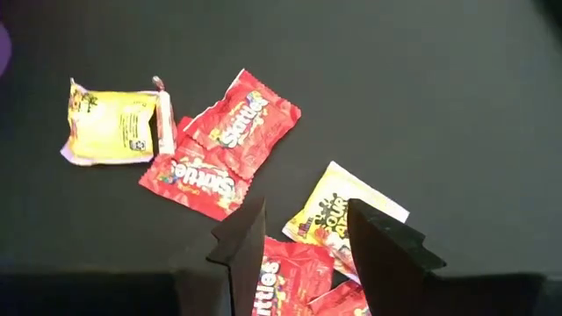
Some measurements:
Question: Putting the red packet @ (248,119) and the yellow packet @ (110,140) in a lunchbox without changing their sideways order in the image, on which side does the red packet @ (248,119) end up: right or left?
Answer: right

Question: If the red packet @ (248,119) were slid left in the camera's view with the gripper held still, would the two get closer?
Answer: no

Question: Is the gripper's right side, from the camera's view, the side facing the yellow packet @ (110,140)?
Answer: no

